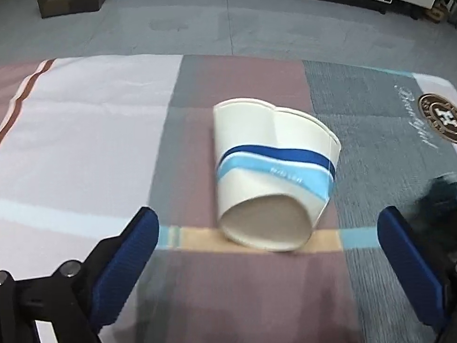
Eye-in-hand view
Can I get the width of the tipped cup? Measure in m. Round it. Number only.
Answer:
0.07
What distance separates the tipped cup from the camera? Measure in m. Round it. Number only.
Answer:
0.14
